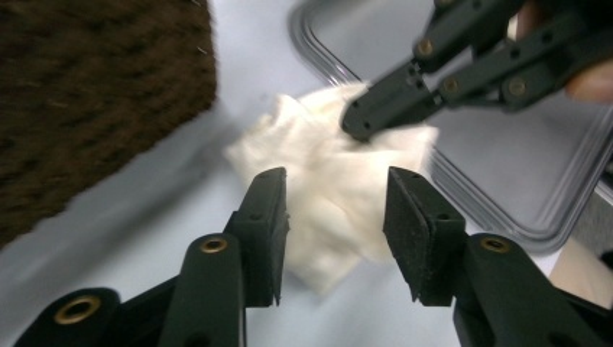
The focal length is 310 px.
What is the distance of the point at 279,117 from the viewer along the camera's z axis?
0.396 feet

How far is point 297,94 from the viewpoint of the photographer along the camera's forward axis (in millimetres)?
172

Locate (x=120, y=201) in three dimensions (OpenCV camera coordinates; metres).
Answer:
(-0.080, 0.012, 0.134)

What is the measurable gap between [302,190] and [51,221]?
0.339 feet

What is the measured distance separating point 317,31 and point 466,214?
0.135m

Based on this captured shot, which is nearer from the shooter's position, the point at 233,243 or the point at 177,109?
the point at 233,243

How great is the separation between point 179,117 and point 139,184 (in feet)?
0.113

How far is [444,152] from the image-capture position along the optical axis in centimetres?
17.5

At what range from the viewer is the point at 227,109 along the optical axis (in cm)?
16.0

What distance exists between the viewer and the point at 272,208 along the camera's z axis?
7.7 cm

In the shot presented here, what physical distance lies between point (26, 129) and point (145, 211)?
5.4cm

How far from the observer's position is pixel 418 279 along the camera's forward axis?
0.075m

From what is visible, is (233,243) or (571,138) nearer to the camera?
(233,243)

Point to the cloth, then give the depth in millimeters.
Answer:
[333, 180], 111 millimeters

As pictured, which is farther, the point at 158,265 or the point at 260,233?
the point at 158,265

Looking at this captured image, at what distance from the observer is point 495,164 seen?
180mm

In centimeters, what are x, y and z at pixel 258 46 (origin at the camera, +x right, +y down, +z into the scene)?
(-2.8, -7.2, 17.8)

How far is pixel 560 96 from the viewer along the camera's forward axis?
0.212m
